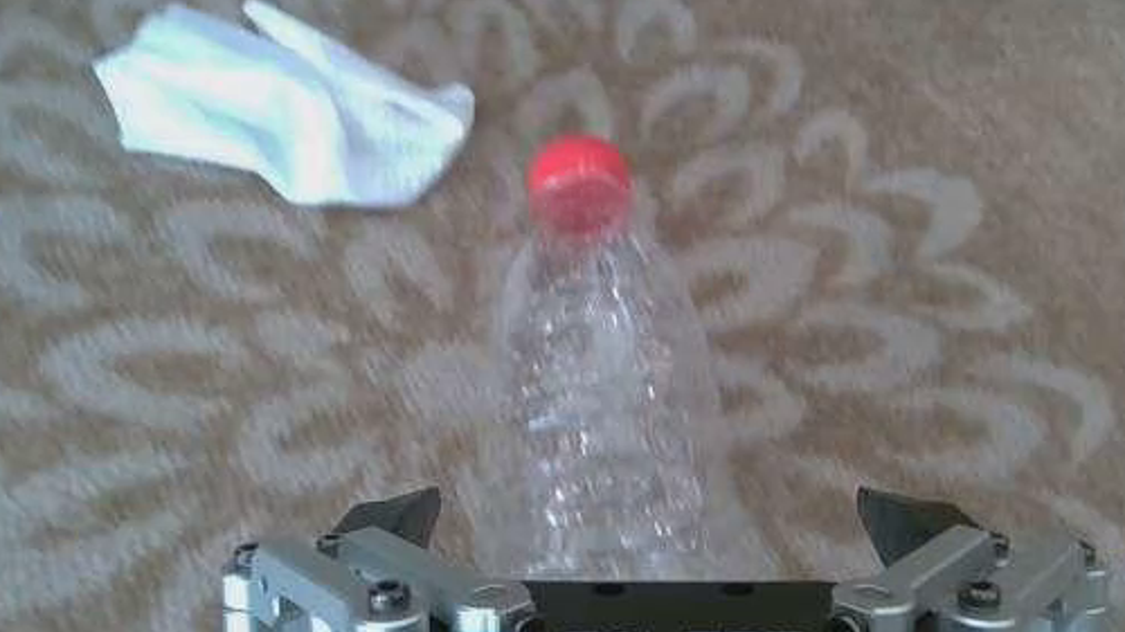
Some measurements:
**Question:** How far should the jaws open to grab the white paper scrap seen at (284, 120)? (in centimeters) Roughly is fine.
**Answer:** 6 centimetres

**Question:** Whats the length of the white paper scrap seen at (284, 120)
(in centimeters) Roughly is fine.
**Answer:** 11 centimetres

